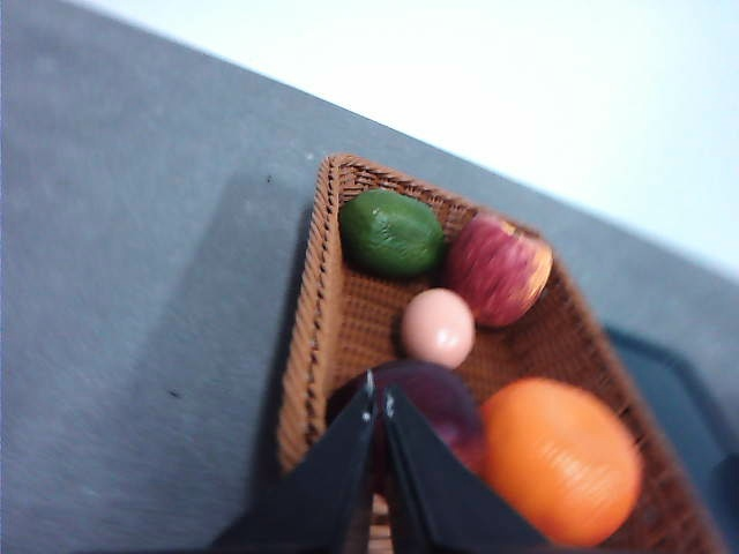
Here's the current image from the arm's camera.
**In this image, which is closer: the lime-green fruit near (392, 231) or point (216, 392)?**
point (216, 392)

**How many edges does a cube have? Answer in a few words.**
Twelve edges

**Estimate the true distance between the lime-green fruit near (392, 231) and the apple near (498, 269).**
about 7.4 cm

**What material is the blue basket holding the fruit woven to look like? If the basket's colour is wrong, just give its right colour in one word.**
Brown

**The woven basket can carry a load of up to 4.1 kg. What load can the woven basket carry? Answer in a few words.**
Up to 4.1 kg

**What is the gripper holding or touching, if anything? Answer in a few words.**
Seemingly the dark purple fruit

**From where this photo was taken, how far away is the apple near (498, 269)?**
about 34.3 cm

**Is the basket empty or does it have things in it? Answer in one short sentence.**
The basket has several things in it.

